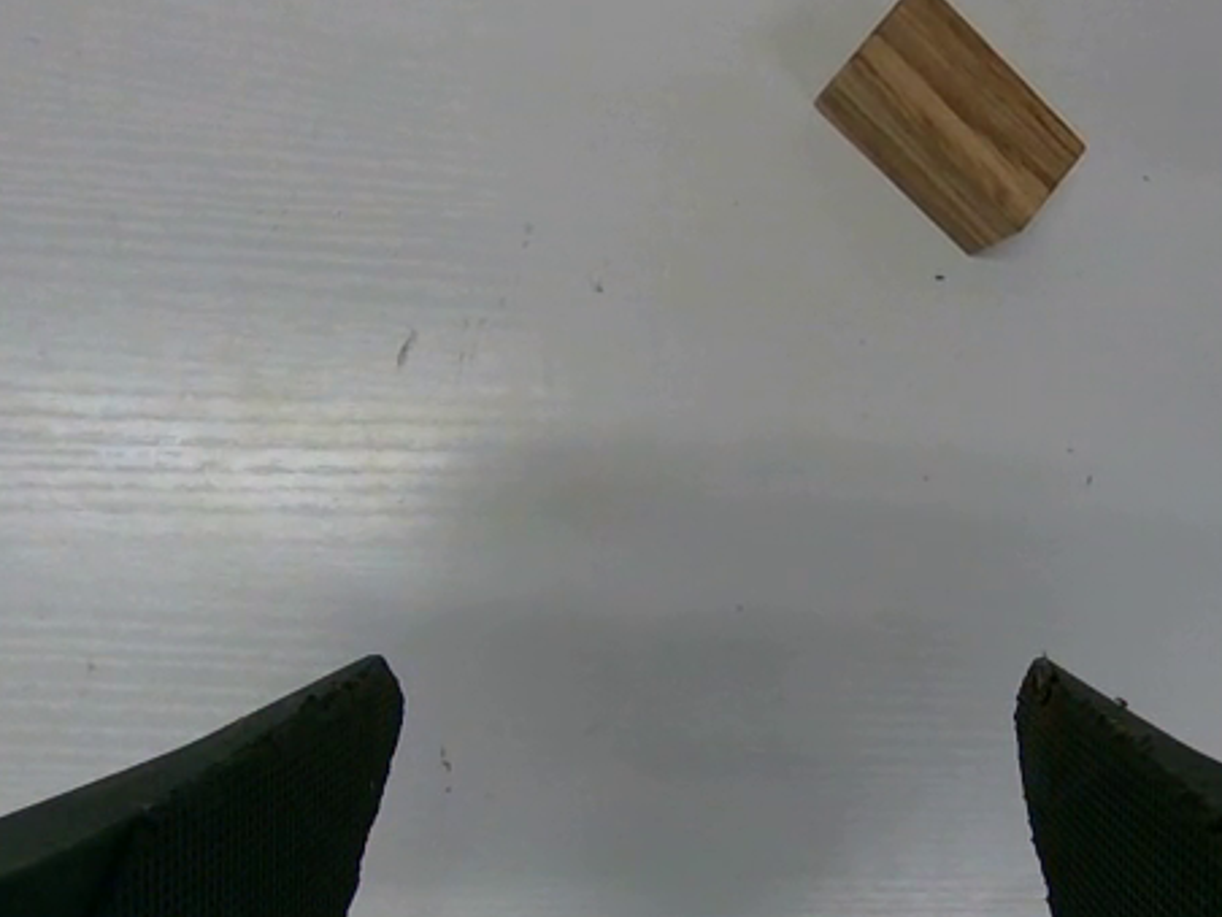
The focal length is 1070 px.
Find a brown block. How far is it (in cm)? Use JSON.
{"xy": [934, 106], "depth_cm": 25.7}
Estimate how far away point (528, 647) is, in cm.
26.9
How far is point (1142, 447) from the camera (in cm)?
30.7
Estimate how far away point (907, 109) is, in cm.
25.6
